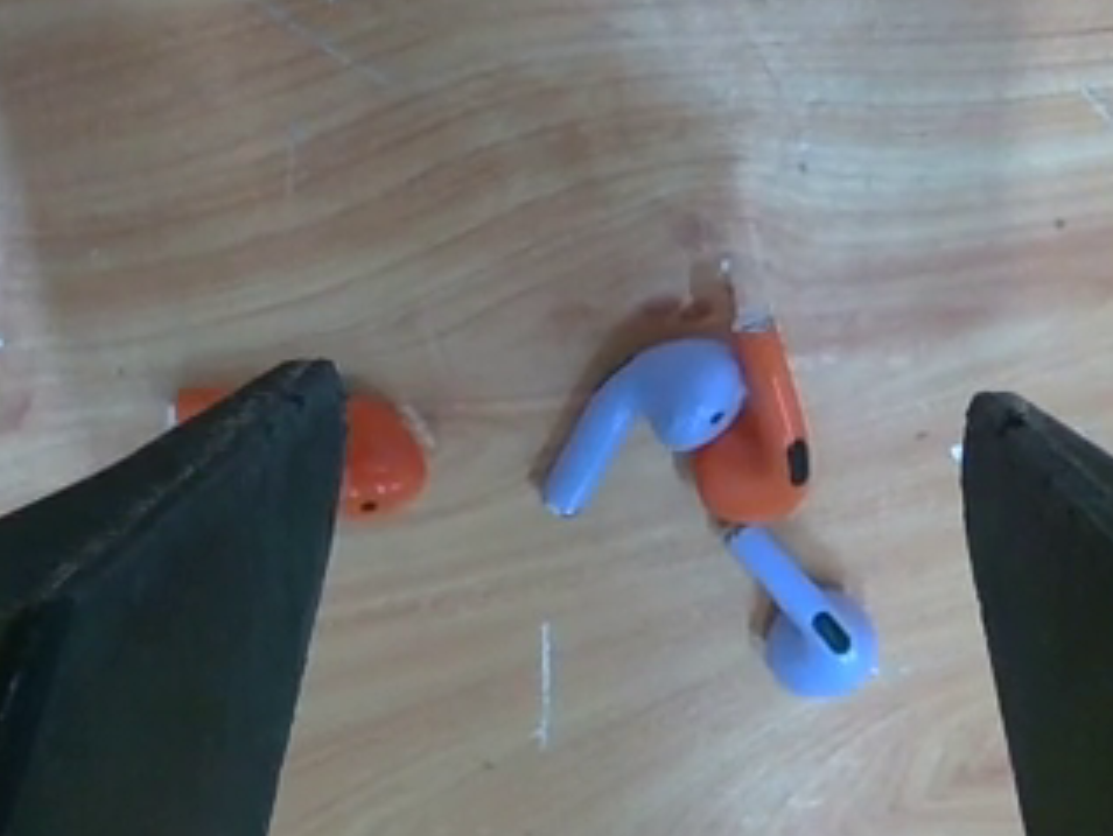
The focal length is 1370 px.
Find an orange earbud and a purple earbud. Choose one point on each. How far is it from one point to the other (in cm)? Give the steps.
Orange earbud: at (754, 473), depth ≈ 18.8 cm
Purple earbud: at (684, 386), depth ≈ 17.8 cm
Difference across the image ≈ 1.6 cm
Depth difference = 18.8 − 17.8 = 1.0 cm
Straight-line distance = √(difference across the image² + depth difference²) = √(1.6² + 1.0²) = 1.9 cm
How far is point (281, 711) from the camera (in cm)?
12.8
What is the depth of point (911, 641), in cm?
21.8
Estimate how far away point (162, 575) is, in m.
0.10
